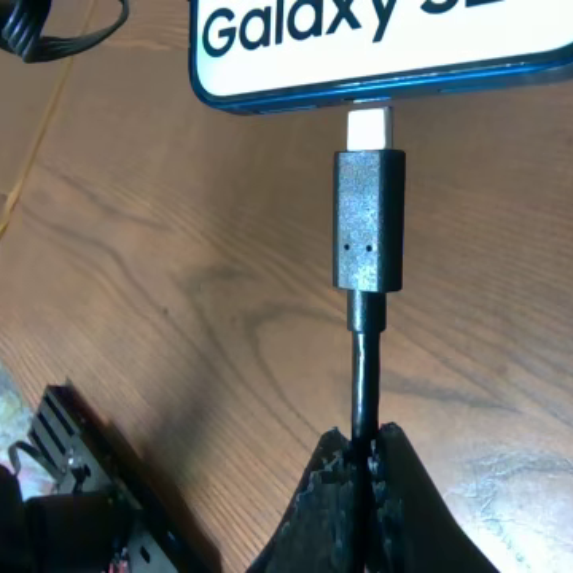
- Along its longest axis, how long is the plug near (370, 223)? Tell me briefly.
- That's around 3.1 cm.
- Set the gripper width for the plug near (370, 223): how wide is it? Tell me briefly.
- roughly 1.2 cm
